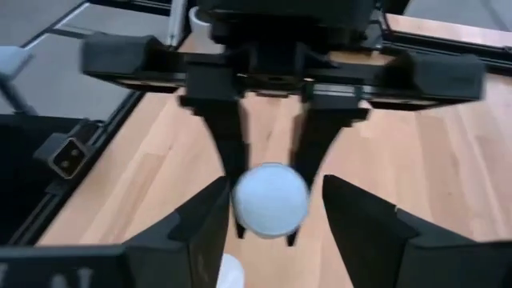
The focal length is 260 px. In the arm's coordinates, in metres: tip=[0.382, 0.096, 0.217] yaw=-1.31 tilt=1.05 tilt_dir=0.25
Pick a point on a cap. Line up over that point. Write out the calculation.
Cap: pixel (270, 199)
Spot straight below the gripper: (280, 185)
Error right in the picture: about -0.005 m
Error up in the picture: about -0.012 m
Picture right, in the arm's axes = (cos(yaw), sin(yaw)) = (cos(-1.31), sin(-1.31)) = (0.258, -0.966)
Picture up, in the arm's axes = (-sin(yaw), cos(yaw)) = (0.966, 0.258)
Move = error right * picture right + error up * picture up = -0.005 * (0.258, -0.966) + (-0.012) * (0.966, 0.258) = (-0.013, 0.002) m
Target = tip + move = (0.382, 0.096) + (-0.013, 0.002) = (0.369, 0.098) m
Length of the move = sqrt((-0.013)^2 + 0.002^2) = 0.013 m
Lined up to begin with (within 0.02 m)? 0.013 < 0.02, so yes
